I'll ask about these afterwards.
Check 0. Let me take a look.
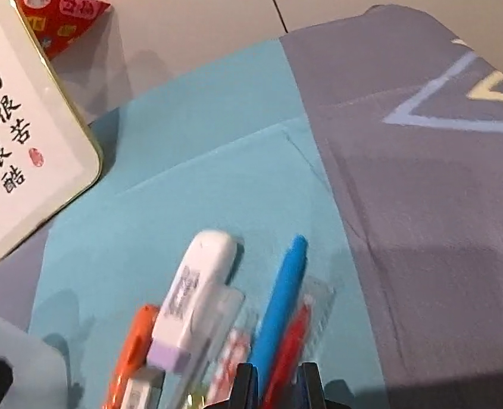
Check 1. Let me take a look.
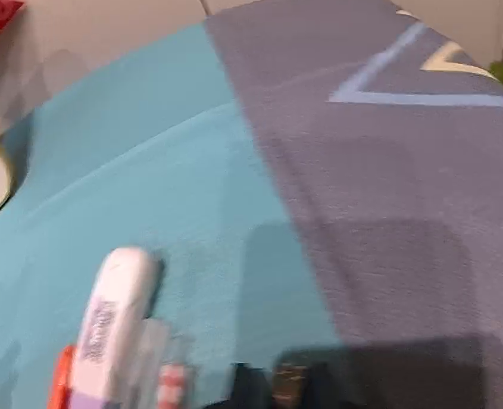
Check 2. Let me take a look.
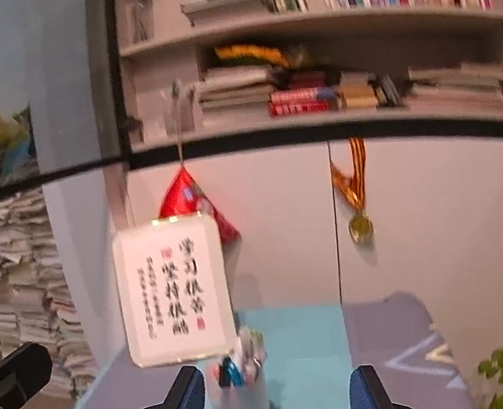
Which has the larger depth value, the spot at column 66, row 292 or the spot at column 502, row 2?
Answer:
spot at column 66, row 292
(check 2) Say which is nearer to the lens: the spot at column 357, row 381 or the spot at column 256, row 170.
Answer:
spot at column 357, row 381
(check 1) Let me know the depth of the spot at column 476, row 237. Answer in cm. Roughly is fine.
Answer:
13
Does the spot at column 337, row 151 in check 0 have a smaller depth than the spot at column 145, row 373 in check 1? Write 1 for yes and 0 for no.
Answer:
0
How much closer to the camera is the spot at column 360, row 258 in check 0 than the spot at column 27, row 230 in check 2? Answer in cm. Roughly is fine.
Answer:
93
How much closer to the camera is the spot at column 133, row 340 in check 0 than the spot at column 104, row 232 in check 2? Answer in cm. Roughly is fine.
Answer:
73
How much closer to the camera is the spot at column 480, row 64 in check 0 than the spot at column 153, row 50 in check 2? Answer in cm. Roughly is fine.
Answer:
68
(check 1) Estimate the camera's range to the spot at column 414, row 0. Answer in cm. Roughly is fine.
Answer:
51
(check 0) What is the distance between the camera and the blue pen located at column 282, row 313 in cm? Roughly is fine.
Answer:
16
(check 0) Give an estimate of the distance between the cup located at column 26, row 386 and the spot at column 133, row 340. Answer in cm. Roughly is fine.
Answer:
8
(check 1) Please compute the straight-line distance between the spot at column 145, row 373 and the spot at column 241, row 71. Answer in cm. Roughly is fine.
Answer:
21
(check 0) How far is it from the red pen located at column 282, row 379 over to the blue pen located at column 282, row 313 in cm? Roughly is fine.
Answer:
3
